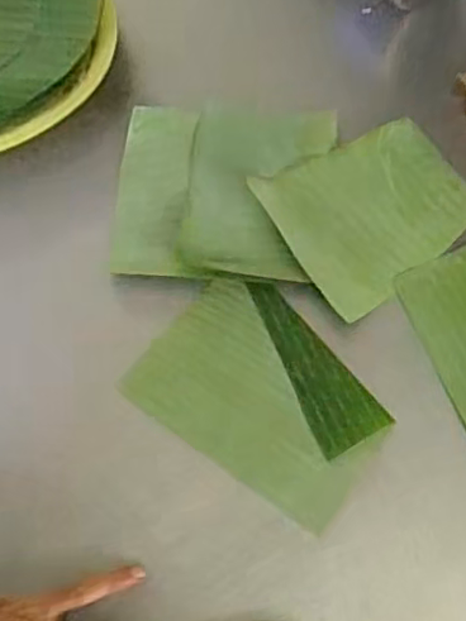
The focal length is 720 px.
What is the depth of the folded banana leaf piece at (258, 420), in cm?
52.0
